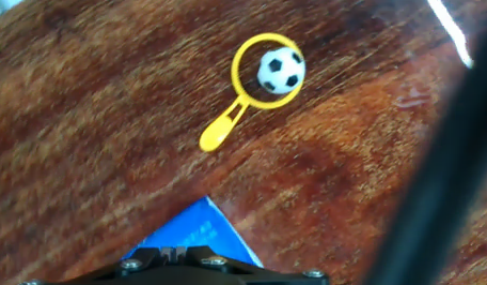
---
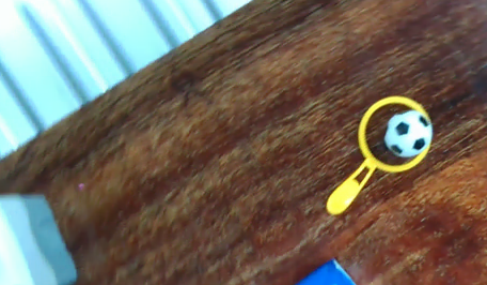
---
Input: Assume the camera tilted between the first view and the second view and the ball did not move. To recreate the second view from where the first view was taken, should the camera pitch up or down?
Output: Up.
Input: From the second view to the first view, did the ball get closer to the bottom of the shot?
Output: No.
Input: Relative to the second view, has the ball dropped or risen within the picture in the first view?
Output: Risen.
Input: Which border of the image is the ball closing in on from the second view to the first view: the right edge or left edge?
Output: Left edge.
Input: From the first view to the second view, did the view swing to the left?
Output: Yes.
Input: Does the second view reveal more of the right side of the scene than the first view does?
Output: No.
